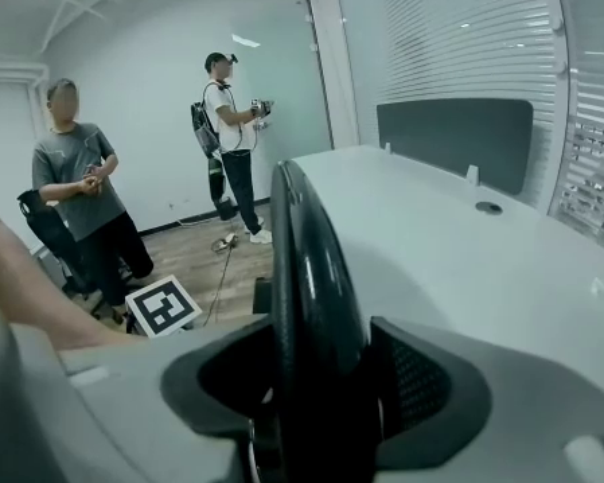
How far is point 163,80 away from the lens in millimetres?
1696

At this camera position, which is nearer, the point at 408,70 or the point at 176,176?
the point at 408,70

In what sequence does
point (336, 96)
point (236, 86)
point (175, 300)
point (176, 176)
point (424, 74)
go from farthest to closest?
point (176, 176) > point (236, 86) > point (336, 96) > point (424, 74) > point (175, 300)

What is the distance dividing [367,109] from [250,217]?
50.96 inches

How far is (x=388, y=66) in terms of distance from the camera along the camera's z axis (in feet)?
2.240

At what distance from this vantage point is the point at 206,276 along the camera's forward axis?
1.658 meters

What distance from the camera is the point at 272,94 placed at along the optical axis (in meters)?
1.893

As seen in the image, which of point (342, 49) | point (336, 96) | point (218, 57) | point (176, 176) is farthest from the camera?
point (176, 176)

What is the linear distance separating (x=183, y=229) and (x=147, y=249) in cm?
54.5

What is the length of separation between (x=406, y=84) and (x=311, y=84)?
1.660m

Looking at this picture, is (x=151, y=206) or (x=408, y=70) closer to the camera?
(x=408, y=70)

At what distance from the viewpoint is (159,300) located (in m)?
0.204

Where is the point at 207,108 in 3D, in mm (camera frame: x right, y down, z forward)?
(-775, -1038, 1349)

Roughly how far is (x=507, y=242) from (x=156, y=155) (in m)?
3.086

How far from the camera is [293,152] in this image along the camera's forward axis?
2.253 m

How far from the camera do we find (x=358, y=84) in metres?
1.014

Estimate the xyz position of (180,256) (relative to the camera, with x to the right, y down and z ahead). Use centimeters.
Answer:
(-128.1, 17.4, 201.1)

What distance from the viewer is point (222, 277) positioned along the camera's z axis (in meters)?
1.607

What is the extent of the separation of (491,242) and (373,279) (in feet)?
0.772

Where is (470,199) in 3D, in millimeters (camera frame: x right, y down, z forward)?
(421, -97, 403)

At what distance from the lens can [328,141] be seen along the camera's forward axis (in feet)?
7.155

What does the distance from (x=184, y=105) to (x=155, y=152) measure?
0.701 metres

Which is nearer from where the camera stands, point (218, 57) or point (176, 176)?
point (218, 57)
